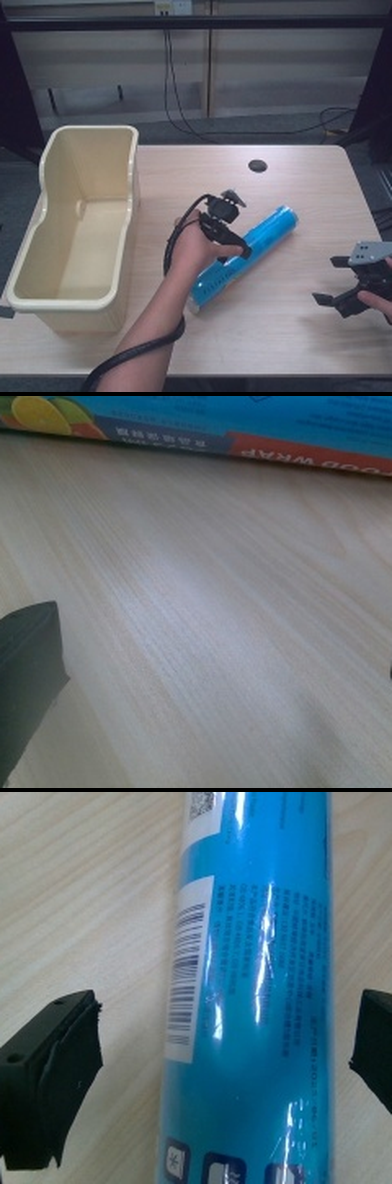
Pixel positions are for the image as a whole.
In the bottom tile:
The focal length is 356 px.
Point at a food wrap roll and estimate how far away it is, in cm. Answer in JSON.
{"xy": [250, 988], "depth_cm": 10.5}
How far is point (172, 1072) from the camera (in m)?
0.112
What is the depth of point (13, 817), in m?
0.162
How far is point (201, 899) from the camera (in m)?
0.119
